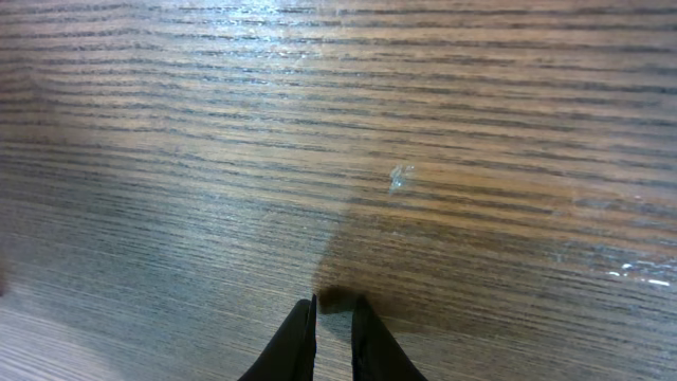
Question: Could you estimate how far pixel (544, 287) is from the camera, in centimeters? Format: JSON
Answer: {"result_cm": 7.6}

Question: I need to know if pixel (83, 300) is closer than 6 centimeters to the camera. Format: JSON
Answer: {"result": false}

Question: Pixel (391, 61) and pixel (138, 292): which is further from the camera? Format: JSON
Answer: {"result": "pixel (138, 292)"}

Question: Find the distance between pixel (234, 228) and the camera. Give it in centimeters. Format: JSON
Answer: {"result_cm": 9.6}

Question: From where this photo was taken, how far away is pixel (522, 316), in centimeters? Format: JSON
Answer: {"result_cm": 8.1}

